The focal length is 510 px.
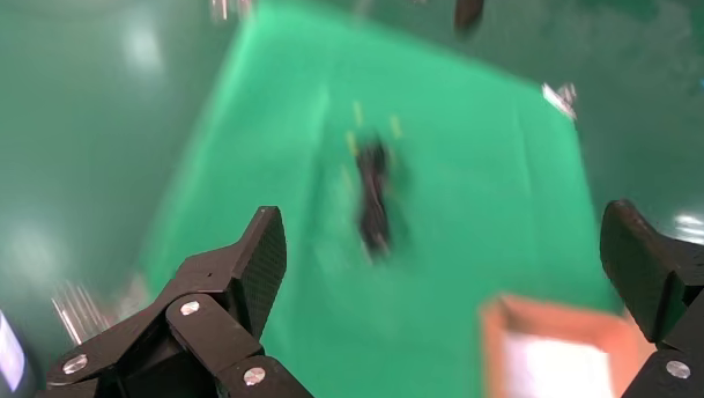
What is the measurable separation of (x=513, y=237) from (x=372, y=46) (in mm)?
384

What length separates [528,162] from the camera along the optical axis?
2.515 ft

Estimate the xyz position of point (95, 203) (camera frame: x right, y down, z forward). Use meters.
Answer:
(-0.269, 0.004, 0.566)

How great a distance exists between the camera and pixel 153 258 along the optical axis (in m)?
0.537

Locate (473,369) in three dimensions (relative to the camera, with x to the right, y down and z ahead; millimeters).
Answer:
(135, 189, 548)

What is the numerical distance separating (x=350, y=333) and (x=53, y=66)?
48.5 centimetres

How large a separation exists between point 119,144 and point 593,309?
0.626 metres

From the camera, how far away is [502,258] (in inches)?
25.47

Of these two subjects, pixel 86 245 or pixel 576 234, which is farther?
pixel 576 234

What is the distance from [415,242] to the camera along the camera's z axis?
24.49 inches

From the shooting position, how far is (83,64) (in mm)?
666

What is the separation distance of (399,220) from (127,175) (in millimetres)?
317

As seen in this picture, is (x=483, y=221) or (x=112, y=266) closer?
(x=112, y=266)

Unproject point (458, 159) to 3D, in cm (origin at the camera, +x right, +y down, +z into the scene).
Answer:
(15.7, -5.9, 72.7)

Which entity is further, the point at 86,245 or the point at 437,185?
the point at 437,185

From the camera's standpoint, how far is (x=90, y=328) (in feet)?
1.623

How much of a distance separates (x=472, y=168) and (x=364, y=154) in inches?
6.45

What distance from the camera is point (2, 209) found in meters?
0.538

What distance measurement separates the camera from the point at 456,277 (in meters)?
0.611

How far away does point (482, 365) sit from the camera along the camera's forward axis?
1.816 feet

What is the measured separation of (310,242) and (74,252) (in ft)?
0.764
